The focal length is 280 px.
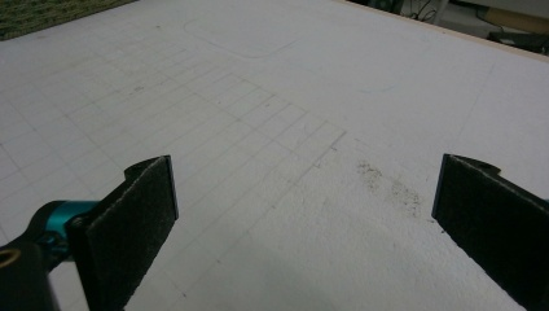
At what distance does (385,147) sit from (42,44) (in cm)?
39.8

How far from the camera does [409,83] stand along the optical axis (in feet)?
0.941

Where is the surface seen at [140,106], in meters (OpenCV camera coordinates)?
(-0.121, -0.043, 0.253)

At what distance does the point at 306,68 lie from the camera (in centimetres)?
30.4

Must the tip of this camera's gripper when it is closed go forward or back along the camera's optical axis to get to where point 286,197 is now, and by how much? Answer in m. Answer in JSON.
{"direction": "forward", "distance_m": 0.076}

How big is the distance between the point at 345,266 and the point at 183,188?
4.50 inches

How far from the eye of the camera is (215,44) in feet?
1.108

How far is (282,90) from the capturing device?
0.274 m

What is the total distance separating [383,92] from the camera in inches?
10.83

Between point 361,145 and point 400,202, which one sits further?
point 361,145

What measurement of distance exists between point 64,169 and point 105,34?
0.755 feet

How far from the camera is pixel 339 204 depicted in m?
0.186

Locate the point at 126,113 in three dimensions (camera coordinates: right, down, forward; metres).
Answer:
(-0.130, -0.037, 0.246)

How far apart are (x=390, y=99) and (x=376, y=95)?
0.014 meters

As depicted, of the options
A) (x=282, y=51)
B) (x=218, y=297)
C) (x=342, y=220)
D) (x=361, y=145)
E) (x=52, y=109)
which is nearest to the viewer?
(x=218, y=297)

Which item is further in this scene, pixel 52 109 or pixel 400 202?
pixel 52 109

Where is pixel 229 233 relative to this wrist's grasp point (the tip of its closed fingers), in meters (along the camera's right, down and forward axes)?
(-0.036, 0.041, 0.057)

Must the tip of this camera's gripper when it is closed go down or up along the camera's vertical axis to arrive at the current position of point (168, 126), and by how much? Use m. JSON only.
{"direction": "up", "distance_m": 0.031}

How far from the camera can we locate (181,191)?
0.190 meters

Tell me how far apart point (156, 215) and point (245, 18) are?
1.225 feet

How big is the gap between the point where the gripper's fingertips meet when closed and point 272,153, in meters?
0.104

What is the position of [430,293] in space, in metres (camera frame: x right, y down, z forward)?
(0.083, 0.074, 0.149)

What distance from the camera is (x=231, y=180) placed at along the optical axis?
197 mm

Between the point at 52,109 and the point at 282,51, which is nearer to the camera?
the point at 52,109

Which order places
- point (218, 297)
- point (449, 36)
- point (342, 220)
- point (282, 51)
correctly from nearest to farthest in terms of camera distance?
point (218, 297)
point (342, 220)
point (282, 51)
point (449, 36)

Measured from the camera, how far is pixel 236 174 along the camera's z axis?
0.661 ft

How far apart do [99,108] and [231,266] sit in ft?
0.632
